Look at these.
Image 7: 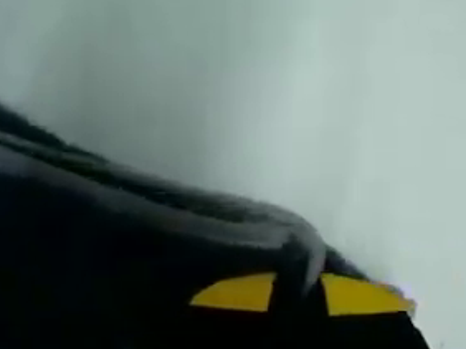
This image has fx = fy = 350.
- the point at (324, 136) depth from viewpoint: 14.1 centimetres
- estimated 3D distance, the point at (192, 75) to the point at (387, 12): 10.3 centimetres
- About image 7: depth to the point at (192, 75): 13.8 centimetres
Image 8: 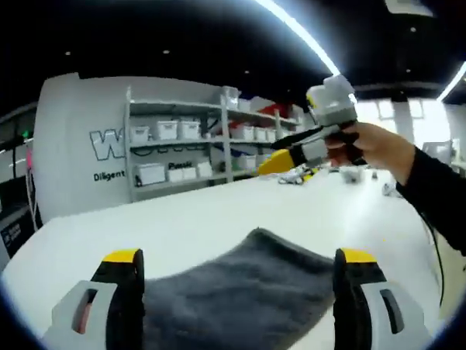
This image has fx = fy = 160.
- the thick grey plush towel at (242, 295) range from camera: 15.6 centimetres
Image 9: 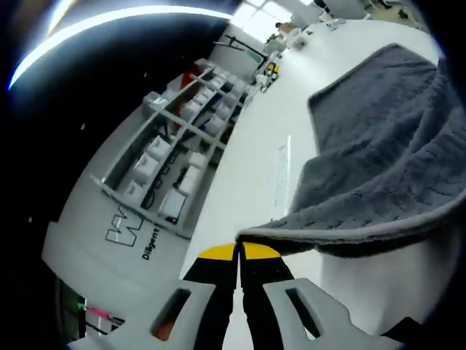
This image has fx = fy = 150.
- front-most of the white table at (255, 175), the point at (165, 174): the white table at (255, 175)
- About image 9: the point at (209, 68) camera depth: 363.5 centimetres
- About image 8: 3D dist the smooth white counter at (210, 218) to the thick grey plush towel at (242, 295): 39.5 centimetres
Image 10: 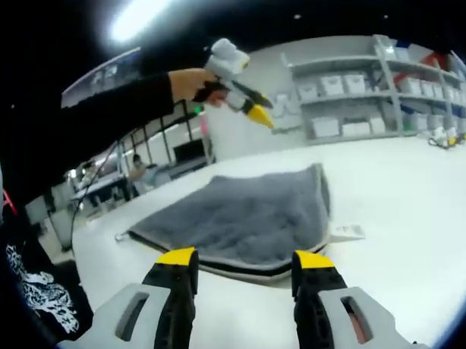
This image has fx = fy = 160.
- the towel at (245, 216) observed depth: 23.7 centimetres
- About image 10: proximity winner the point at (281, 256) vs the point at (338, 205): the point at (281, 256)
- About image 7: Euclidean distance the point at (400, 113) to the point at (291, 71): 5.4 centimetres
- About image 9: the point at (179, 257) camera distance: 201.8 centimetres
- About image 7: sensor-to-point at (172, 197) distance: 13.0 centimetres
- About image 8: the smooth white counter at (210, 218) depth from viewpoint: 54.2 centimetres
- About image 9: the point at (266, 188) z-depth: 37.6 centimetres
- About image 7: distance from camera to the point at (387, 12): 15.0 centimetres
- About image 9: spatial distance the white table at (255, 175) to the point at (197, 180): 188.2 centimetres
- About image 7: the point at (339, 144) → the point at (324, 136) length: 0.7 centimetres
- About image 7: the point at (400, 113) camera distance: 14.5 centimetres
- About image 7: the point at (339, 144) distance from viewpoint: 14.1 centimetres
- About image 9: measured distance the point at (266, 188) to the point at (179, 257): 226.2 centimetres
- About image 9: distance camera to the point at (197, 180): 224.3 centimetres
